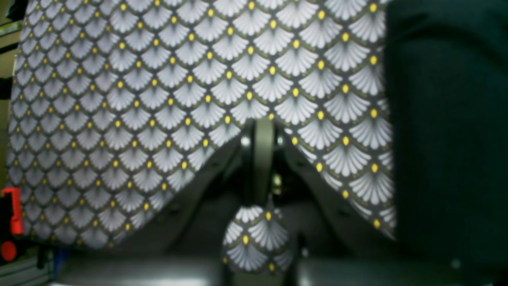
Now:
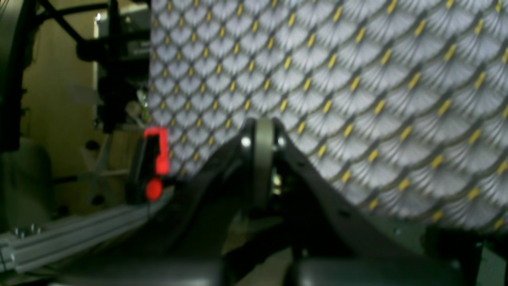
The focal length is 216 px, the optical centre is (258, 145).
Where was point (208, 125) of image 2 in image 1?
[54, 183]
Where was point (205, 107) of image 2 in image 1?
[52, 165]
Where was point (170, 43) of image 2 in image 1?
[23, 102]
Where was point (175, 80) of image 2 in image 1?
[27, 138]
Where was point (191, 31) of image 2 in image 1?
[41, 91]
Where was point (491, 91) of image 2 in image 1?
hidden
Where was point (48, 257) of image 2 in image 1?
out of view
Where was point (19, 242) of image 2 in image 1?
out of view
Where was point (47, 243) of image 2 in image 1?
out of view
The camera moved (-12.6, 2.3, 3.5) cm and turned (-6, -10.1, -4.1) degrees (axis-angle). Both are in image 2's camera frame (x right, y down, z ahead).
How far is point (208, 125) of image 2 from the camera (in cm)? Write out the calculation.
Same point in image 1: (54, 183)
Lens distortion: small
With the camera's turn undone = (54, 183) rotated by (6, 10.1, 4.1) degrees = (117, 145)
Parallax in x = 117 − 208 = -91 px
Pixels from centre = 117 − 258 = -141 px
Depth = (focal length × move right − pixels from centre × move ahead) ÷ parallax = (216 × (-12.6) − (-141) × 3.5) ÷ (-91) = (-2721.6 − (-493.5)) ÷ (-91) = -2228.1 ÷ (-91) = 24.5 cm
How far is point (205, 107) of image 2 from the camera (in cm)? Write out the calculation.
Same point in image 1: (52, 165)
Lens distortion: small
With the camera's turn undone = (52, 165) rotated by (6, 10.1, 4.1) degrees = (115, 130)
Parallax in x = 115 − 205 = -90 px
Pixels from centre = 115 − 258 = -143 px
Depth = (focal length × move right − pixels from centre × move ahead) ÷ parallax = (216 × (-12.6) − (-143) × 3.5) ÷ (-90) = (-2721.6 − (-500.5)) ÷ (-90) = -2221.1 ÷ (-90) = 24.7 cm
